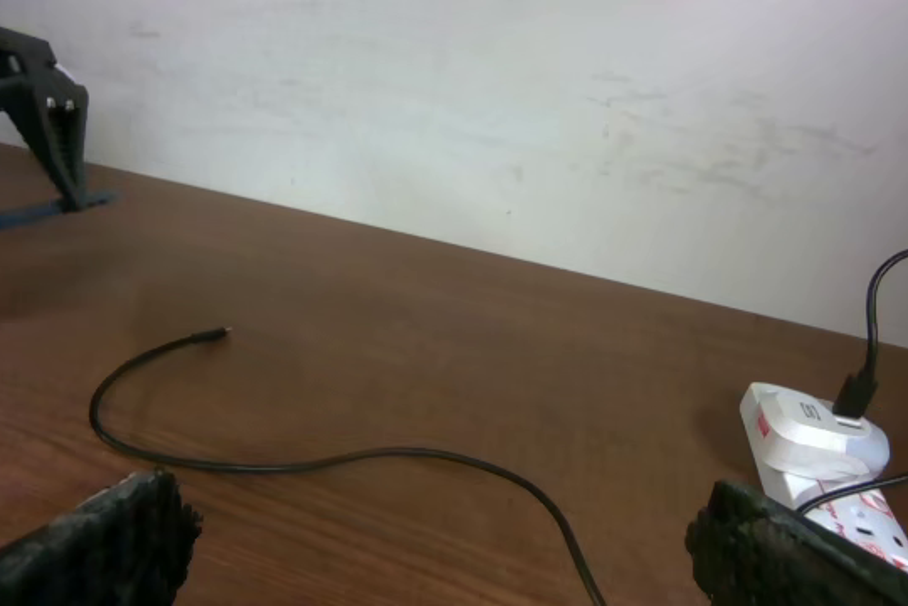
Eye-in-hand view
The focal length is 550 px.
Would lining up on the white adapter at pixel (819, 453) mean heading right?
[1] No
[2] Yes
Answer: [2] Yes
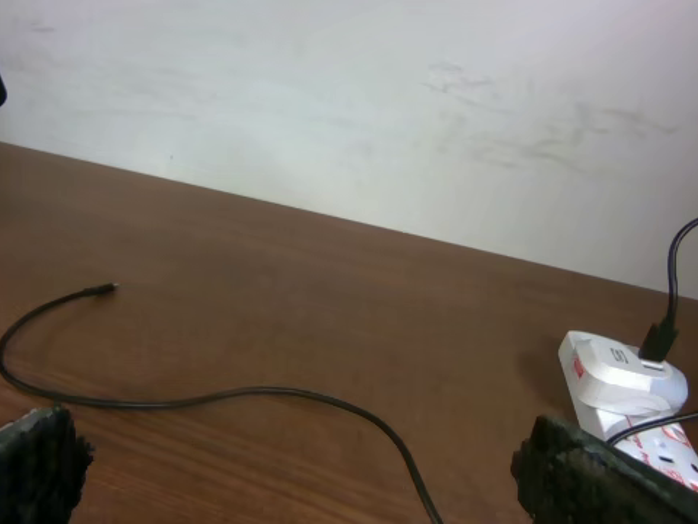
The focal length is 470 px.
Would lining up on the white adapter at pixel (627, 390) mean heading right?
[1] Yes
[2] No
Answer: [1] Yes
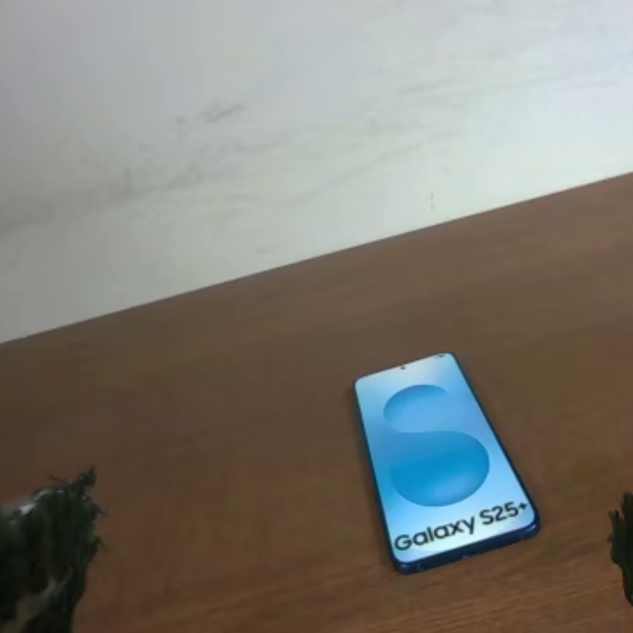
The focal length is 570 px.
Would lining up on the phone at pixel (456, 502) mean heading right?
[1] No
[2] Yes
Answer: [2] Yes
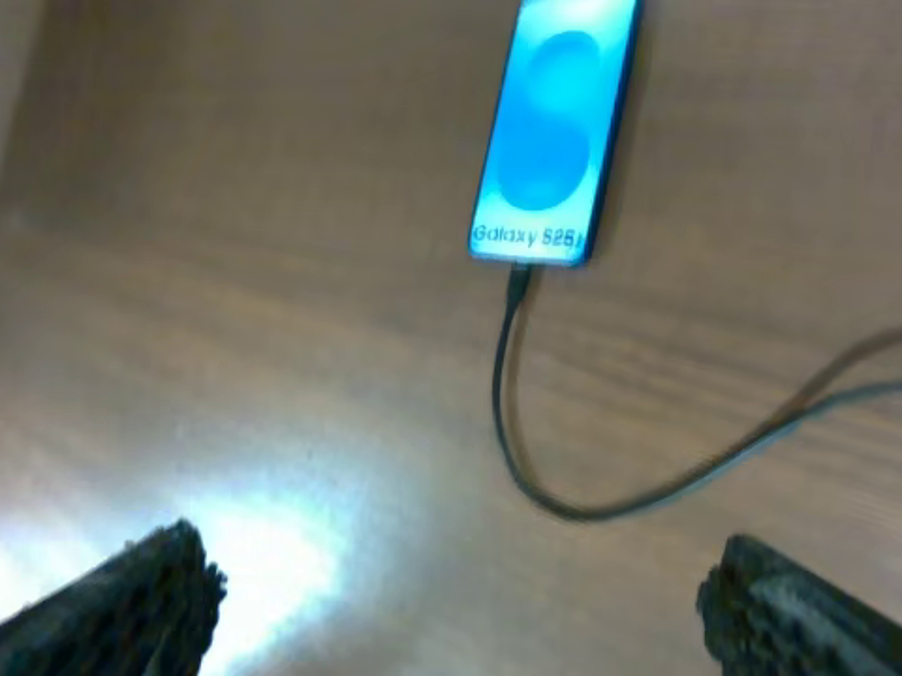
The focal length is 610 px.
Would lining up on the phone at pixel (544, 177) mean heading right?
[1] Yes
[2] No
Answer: [1] Yes
